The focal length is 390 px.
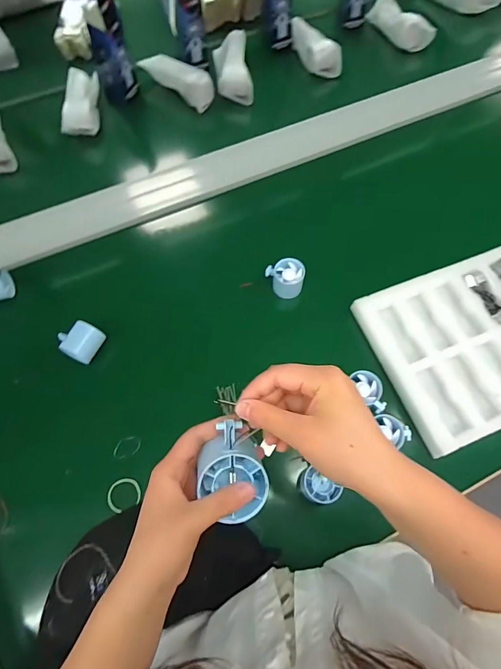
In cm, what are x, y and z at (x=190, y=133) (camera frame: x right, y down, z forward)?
(-17.4, -58.8, 113.5)

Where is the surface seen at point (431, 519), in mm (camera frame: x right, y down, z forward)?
(115, 117, 245)

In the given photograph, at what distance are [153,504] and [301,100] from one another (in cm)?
119.0

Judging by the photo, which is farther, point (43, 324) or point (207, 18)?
point (207, 18)

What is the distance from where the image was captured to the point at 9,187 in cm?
100.7

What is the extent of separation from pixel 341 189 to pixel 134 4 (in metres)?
0.82

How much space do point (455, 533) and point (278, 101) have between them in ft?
4.00

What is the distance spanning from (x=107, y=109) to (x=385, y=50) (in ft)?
2.60

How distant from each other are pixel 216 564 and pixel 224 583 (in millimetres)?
29

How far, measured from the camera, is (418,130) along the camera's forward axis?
38.04 inches

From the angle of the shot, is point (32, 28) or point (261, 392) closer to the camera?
point (261, 392)

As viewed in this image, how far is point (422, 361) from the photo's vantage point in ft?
2.10

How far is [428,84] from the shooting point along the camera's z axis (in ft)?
3.07

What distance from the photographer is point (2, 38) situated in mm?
994

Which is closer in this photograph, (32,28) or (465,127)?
(465,127)

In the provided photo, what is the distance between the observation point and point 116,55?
2.811 ft

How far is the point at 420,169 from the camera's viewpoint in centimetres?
101.8

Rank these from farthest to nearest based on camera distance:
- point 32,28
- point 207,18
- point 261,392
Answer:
1. point 32,28
2. point 207,18
3. point 261,392

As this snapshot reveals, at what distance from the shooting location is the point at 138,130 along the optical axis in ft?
3.57

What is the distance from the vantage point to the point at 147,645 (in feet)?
0.92

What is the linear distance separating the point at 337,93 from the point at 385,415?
40.61 inches

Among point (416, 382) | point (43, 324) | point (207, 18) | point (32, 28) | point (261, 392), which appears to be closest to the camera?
point (261, 392)

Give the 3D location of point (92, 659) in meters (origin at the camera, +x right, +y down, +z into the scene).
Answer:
(-0.108, 0.223, 0.269)
